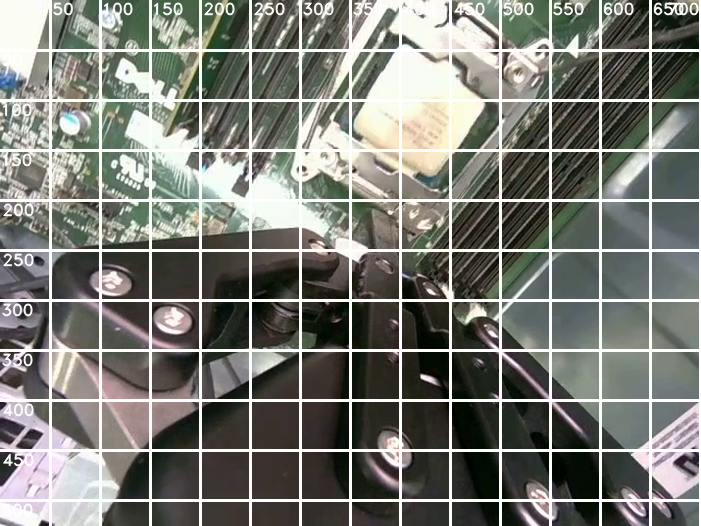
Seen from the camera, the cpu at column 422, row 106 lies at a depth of 18 cm.
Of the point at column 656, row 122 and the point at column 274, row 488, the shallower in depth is the point at column 274, row 488.
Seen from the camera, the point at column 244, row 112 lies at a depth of 18 cm.
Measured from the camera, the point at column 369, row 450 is 6 cm away.
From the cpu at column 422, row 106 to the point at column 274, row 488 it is 16 cm.
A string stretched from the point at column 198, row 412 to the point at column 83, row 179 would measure 18 cm.
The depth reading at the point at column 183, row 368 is 7 cm.
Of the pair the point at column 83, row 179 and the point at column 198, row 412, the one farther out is the point at column 83, row 179.
